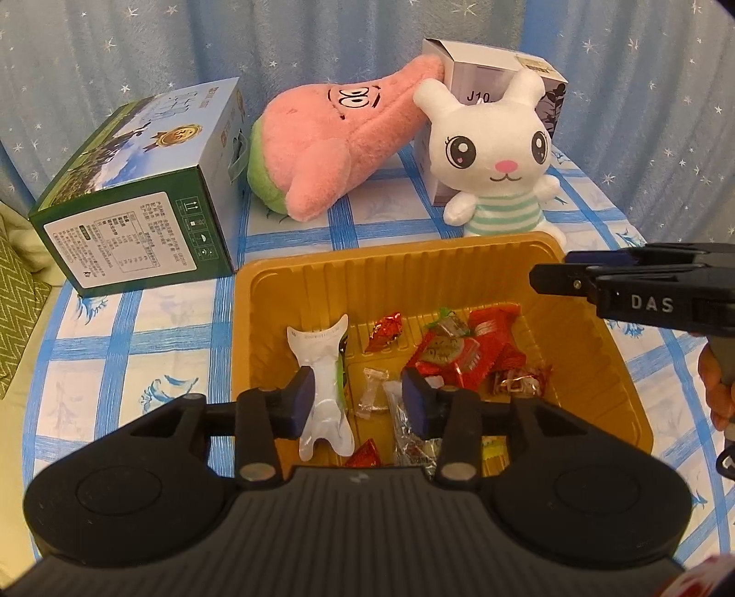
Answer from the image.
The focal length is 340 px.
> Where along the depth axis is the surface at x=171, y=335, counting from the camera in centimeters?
28.1cm
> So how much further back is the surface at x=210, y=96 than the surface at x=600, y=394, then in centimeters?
13.5cm
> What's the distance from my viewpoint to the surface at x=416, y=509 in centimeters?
5.0cm
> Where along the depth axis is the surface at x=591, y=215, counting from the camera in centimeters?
40.1cm
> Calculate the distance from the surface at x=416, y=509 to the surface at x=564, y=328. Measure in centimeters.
25.8cm
